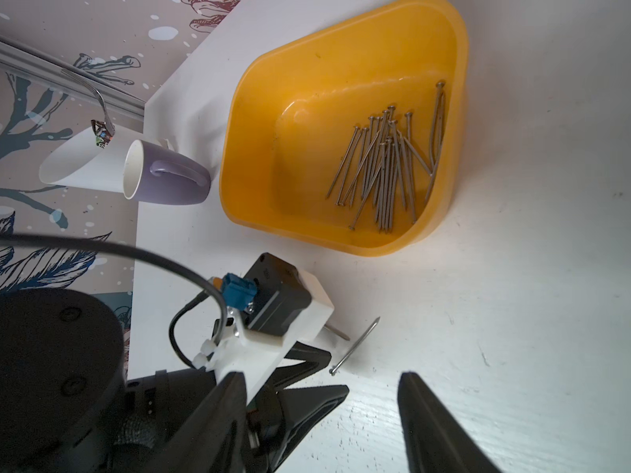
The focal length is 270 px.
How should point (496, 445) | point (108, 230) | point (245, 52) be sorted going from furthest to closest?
1. point (108, 230)
2. point (245, 52)
3. point (496, 445)

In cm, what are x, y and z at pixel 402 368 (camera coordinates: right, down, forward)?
(7.3, 10.2, 22.0)

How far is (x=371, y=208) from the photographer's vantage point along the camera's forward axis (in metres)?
0.248

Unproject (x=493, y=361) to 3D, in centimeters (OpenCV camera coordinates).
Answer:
(12.3, 8.1, 18.2)

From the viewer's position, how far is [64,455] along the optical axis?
0.093 m

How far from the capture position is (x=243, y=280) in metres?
0.147

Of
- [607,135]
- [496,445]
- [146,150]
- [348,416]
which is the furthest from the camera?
[146,150]

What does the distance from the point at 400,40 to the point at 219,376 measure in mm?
251

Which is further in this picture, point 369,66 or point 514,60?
point 369,66

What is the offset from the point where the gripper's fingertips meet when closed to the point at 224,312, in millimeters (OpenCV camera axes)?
(-51, -12, 48)

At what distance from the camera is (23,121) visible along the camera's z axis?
0.555 metres

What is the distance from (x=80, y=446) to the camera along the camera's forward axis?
97mm

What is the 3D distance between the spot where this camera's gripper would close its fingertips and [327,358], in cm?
15.3

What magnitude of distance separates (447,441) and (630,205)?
0.180 metres

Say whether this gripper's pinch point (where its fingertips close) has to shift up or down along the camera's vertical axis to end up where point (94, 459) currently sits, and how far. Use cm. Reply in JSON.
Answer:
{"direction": "down", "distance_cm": 3.6}

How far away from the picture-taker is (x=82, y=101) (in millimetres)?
626

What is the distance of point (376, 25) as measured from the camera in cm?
19.5

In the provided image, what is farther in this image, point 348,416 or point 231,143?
point 231,143

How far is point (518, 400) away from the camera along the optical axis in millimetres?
172

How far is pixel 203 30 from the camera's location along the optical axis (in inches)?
19.85

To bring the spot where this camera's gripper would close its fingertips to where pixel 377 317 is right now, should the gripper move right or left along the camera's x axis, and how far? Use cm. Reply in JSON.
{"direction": "right", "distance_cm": 5.3}

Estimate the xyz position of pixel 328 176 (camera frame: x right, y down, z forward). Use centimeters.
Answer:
(1.5, -6.0, 28.3)

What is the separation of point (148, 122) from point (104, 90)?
0.106m

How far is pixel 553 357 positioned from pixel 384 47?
23.7cm

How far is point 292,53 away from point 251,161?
4.76 inches

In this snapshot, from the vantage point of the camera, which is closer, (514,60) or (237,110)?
(514,60)

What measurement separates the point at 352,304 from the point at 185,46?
0.588 m
